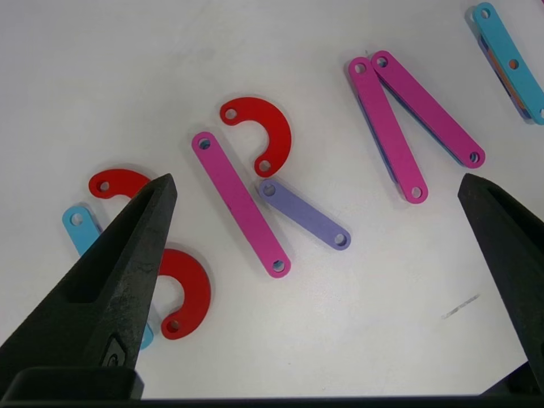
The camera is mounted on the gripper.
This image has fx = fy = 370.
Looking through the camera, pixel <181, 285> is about 29.7 centimeters away.
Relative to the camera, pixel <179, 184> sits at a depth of 29.9 centimeters.
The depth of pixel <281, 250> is 29.2 centimeters.
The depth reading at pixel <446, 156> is 30.8 centimeters.
